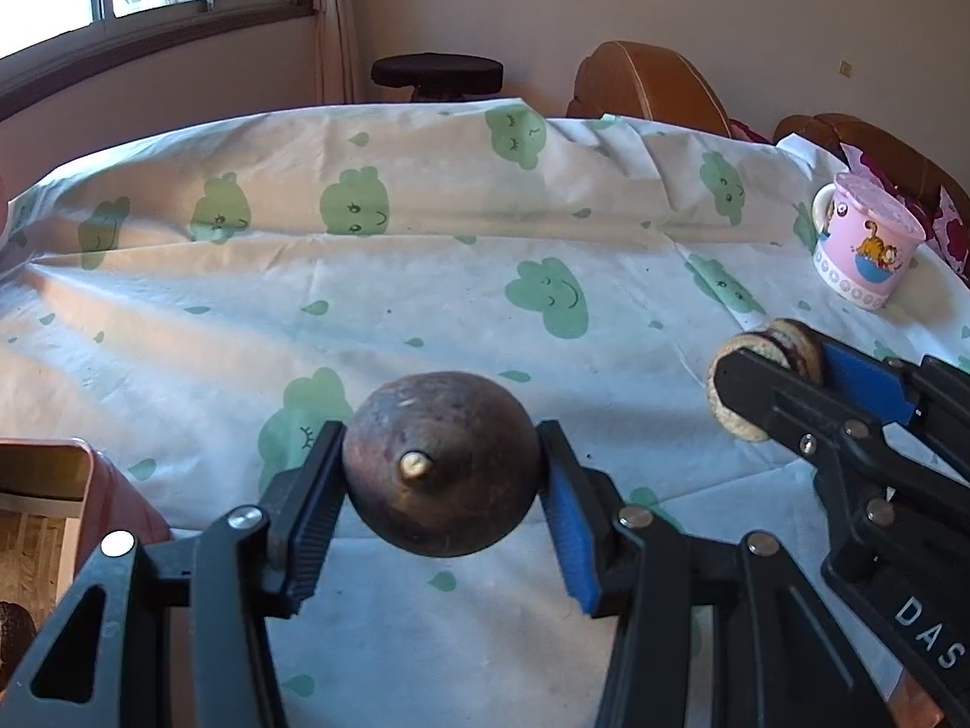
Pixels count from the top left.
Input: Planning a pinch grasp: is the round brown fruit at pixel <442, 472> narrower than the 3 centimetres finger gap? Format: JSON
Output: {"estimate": false}
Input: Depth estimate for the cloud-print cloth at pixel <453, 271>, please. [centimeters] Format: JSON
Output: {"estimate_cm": 25.1}
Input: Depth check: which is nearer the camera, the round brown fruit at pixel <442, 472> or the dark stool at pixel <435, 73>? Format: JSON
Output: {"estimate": "round brown fruit"}
